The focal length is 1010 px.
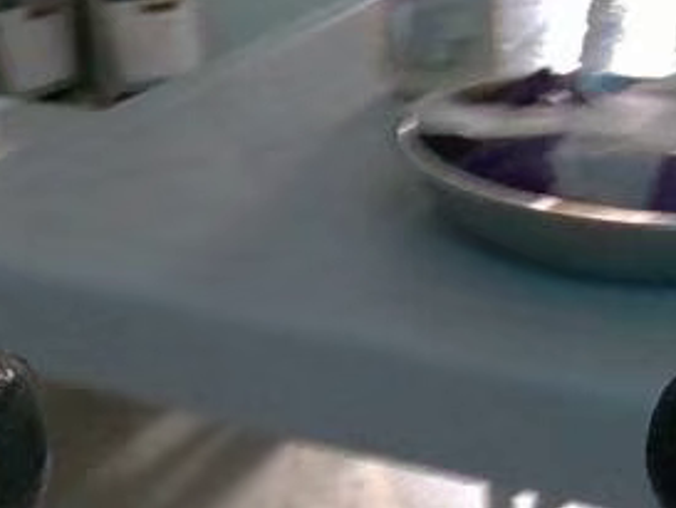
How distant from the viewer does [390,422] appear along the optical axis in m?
0.304

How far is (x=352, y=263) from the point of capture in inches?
13.59

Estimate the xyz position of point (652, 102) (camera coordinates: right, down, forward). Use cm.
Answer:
(11.9, -5.6, 39.3)

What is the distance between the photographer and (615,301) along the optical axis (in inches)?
12.67

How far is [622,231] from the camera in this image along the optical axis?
12.45 inches

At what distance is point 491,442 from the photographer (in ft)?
0.962

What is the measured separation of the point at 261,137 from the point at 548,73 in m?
0.131

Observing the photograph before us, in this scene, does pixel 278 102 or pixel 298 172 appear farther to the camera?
pixel 278 102

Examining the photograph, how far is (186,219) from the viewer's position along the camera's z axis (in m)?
0.383

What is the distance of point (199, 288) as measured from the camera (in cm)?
32.9

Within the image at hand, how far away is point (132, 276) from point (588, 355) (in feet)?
0.492

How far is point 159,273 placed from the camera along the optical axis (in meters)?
0.339

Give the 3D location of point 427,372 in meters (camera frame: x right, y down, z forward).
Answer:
(0.026, 0.035, 0.295)

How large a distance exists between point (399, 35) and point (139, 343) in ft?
0.841

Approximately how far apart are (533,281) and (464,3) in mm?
216

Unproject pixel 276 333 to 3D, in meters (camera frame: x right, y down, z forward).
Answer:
(-0.020, 0.025, 0.312)

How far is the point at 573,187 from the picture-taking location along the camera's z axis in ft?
1.144

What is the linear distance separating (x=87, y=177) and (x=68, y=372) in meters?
0.107

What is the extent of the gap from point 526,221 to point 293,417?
9.8 cm
